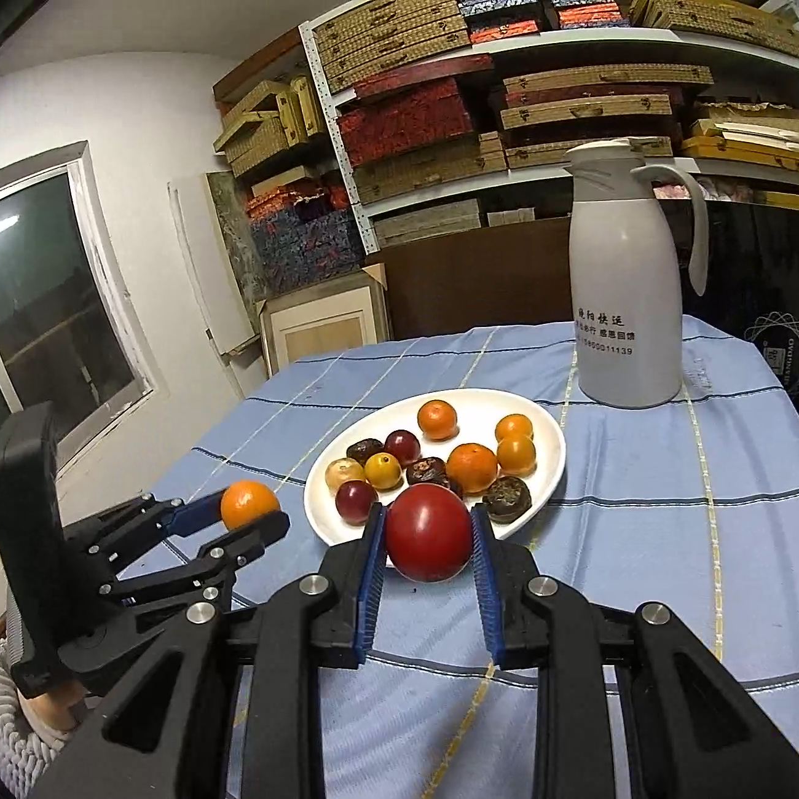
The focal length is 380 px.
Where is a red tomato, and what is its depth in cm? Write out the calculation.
Pixel: (428, 525)
Edge pixels: (385, 532), (471, 532)
Span in pixels = 471 - 385 = 86 px
Physical span ≈ 2.6 cm
Distance = focal length · physical span / span in pixels = 380 · 2.6 / 86 = 11.5 cm
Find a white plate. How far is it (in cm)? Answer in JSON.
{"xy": [480, 409], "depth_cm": 44.0}
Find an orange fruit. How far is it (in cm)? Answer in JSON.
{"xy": [244, 500], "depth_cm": 18.4}
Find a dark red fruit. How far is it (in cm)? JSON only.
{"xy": [353, 498], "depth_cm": 32.7}
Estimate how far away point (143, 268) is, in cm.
105.1
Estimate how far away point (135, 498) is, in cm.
18.1
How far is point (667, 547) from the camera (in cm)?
23.8
